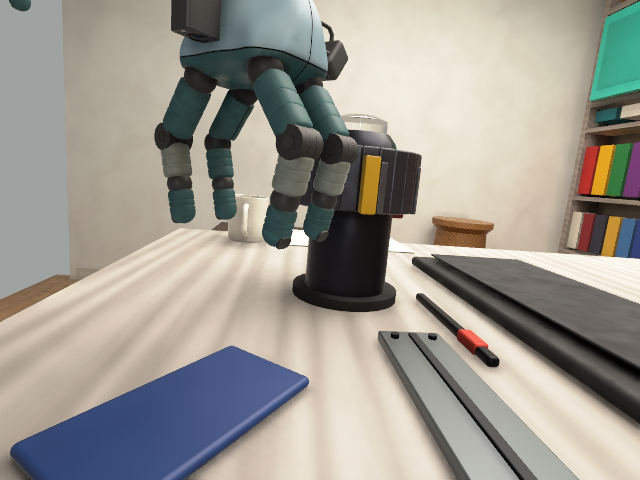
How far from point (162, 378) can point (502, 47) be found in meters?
3.333

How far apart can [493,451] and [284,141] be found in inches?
7.84

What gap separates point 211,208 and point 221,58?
8.918 ft

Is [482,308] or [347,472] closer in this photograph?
[347,472]

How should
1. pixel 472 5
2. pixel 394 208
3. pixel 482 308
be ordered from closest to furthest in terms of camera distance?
pixel 394 208 < pixel 482 308 < pixel 472 5

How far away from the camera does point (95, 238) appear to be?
2.761 m

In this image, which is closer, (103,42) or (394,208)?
(394,208)

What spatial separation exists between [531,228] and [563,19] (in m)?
1.597

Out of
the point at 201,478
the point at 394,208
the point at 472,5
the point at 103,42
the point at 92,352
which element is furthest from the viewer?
the point at 472,5

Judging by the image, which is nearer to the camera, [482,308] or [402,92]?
[482,308]

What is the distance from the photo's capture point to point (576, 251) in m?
2.869

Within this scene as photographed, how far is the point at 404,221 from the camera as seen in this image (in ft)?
9.730

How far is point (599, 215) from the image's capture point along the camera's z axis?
104.62 inches

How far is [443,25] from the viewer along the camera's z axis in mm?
2735

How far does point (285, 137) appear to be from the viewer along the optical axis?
0.601ft

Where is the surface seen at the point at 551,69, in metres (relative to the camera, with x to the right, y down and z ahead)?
(1.786, -1.315, 2.868)

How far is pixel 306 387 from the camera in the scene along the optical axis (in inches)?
10.48

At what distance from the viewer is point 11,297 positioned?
2.349m

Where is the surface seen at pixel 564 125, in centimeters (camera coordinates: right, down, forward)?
(194.3, -91.0, 295.5)

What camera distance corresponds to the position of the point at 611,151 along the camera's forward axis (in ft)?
8.511

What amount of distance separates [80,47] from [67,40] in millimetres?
89

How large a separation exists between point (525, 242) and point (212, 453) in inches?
133.97

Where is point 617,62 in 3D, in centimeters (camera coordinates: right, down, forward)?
(199.4, -119.0, 249.2)
